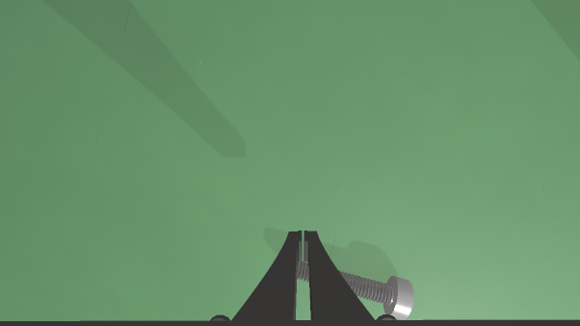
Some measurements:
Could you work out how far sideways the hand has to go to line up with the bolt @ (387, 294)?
5.0 centimetres to the right
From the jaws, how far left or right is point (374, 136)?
4.5 centimetres to the right
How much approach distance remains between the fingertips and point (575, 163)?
Approximately 3.8 centimetres
